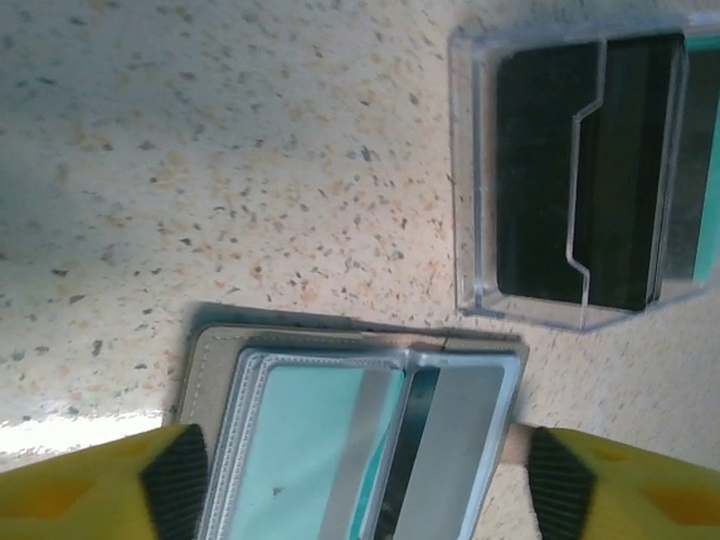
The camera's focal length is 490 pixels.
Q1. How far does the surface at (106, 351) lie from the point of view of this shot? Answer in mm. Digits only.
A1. 129

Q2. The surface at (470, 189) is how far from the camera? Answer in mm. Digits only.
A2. 190

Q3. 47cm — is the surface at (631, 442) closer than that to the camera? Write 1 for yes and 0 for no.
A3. 1

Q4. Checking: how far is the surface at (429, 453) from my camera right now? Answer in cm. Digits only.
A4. 19.8

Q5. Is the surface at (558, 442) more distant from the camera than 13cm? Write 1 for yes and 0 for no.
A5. 0

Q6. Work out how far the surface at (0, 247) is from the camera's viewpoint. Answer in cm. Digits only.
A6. 11.1

